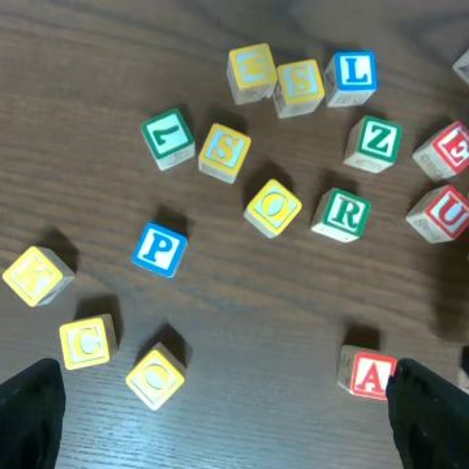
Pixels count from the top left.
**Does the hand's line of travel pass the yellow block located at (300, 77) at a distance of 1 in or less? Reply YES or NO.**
NO

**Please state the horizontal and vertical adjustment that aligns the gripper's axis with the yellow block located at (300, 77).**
2.2 in to the right, then 1.6 in up

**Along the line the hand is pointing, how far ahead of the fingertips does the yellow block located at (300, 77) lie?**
10.2 in

